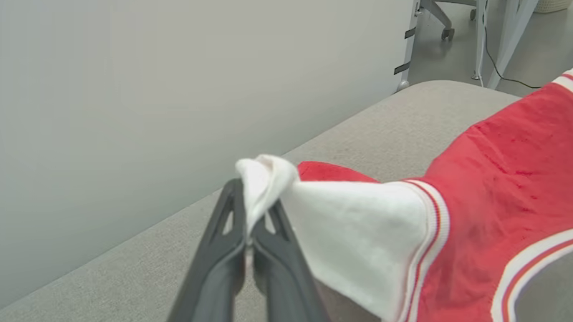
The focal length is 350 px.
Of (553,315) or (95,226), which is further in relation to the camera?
(95,226)

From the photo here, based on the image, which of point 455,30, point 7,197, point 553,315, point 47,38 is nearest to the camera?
point 553,315

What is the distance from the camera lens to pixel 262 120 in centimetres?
78.6

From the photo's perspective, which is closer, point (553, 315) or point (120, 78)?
point (553, 315)

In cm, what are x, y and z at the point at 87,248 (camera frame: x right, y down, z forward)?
(-39.7, 17.7, 64.8)

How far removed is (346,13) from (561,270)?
616mm

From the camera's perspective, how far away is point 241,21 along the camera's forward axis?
0.64 metres

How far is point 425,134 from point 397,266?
0.52 meters

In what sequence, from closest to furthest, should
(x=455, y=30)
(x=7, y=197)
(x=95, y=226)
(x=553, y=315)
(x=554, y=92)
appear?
(x=554, y=92)
(x=553, y=315)
(x=7, y=197)
(x=95, y=226)
(x=455, y=30)

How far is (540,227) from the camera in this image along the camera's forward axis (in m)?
0.27

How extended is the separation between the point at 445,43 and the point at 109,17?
6.399 ft

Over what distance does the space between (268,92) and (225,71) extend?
126 mm

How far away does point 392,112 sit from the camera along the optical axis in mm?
701

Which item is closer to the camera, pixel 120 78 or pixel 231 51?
pixel 120 78

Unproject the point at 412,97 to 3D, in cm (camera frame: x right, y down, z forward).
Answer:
(25.2, -12.8, 74.9)

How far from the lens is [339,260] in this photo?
0.469 feet

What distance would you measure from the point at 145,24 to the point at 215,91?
184 mm

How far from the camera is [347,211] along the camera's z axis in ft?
0.44

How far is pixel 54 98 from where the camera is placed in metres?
0.49

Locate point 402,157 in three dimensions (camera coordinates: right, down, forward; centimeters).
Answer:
(17.7, -0.6, 56.8)

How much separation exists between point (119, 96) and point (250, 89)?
26.9cm

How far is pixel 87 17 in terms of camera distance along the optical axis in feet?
1.55

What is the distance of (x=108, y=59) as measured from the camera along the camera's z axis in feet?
1.71
